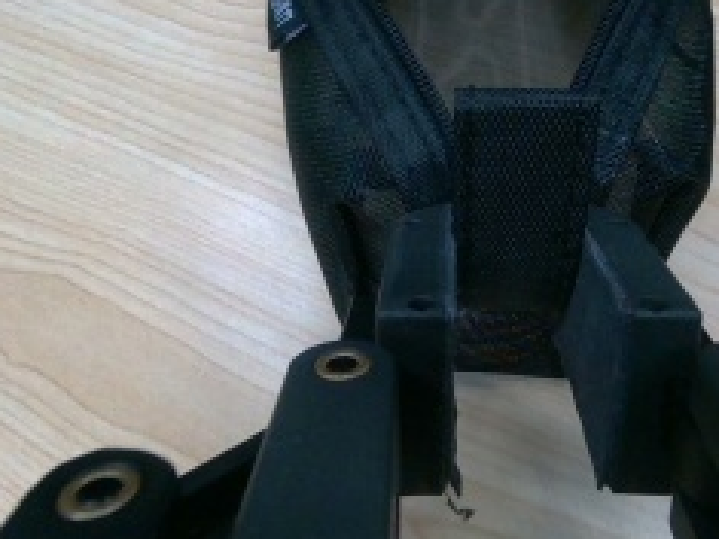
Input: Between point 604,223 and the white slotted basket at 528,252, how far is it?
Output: I'd need a view that shows the white slotted basket, and this one doesn't.
